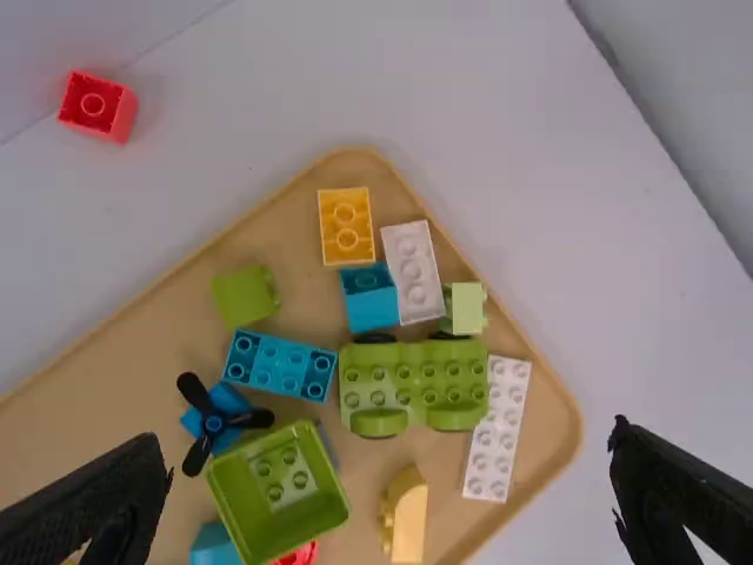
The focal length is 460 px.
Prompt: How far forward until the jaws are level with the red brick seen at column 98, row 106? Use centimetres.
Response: 23.1 cm.

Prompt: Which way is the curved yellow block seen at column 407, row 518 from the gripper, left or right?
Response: Right.

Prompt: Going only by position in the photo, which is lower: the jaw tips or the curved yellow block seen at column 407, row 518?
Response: The curved yellow block seen at column 407, row 518.

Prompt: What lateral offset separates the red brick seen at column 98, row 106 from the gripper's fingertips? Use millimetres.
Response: Left 178 mm.

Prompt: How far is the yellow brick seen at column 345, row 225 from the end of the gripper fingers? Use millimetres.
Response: 210 mm.

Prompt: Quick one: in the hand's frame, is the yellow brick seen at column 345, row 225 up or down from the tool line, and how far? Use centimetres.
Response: Down 2.0 cm.

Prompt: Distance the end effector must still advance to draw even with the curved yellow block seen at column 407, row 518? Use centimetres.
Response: 11.8 cm.

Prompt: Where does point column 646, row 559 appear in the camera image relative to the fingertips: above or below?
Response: Below.

